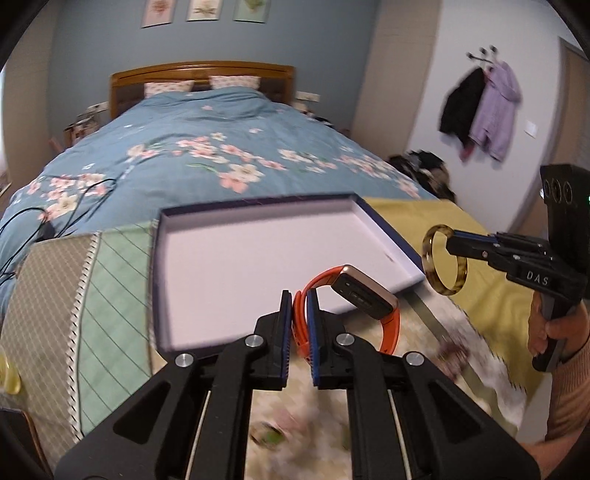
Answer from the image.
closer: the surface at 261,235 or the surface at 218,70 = surface at 261,235
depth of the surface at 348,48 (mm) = 1816
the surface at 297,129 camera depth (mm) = 1184
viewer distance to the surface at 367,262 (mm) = 290
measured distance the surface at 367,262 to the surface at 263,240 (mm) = 138
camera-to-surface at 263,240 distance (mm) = 288
